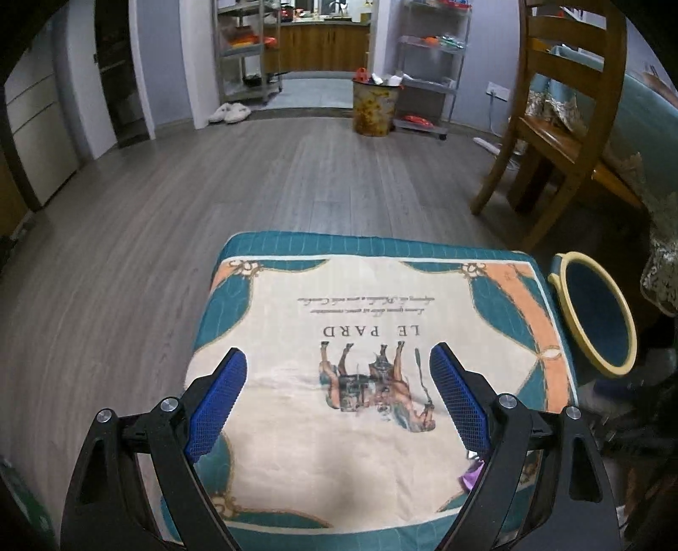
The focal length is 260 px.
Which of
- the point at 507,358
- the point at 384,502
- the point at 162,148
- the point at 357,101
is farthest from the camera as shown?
the point at 162,148

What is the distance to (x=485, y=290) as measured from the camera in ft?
1.10

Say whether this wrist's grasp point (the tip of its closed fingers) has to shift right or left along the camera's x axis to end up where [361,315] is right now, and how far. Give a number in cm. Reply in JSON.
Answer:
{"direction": "right", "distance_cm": 2.6}

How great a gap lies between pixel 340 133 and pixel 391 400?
1313 mm

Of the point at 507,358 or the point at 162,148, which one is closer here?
the point at 507,358

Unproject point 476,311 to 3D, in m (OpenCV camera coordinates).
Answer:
(0.184, 0.043, 0.315)

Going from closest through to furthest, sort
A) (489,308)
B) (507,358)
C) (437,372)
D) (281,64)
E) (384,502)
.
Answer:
(437,372) → (384,502) → (507,358) → (489,308) → (281,64)

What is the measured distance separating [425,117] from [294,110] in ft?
2.81

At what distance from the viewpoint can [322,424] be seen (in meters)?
0.23

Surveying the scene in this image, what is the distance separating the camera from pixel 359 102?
1069 millimetres

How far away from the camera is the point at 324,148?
107.6 cm

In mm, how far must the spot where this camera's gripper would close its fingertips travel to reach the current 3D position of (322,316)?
173

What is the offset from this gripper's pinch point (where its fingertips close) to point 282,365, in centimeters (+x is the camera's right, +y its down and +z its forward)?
(-6.1, 5.5, 13.1)

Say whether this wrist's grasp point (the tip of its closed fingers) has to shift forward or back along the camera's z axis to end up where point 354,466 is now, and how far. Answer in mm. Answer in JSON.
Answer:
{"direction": "forward", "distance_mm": 72}

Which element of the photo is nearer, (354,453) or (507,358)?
(354,453)

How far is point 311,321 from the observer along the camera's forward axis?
0.30 m

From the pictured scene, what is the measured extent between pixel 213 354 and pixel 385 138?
4.259 feet

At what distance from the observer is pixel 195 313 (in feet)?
1.81

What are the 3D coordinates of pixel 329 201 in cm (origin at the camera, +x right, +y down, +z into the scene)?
(-3.3, -25.7, 82.4)

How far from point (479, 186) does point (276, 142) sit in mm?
968

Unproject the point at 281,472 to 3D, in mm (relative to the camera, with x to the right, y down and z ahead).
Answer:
(-56, 182, 193)

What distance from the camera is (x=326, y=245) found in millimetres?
361

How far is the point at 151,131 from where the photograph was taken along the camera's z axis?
1271mm

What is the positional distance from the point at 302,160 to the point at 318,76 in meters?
2.44

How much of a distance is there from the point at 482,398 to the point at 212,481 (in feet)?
0.84

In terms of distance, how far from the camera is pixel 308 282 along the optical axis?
329 mm
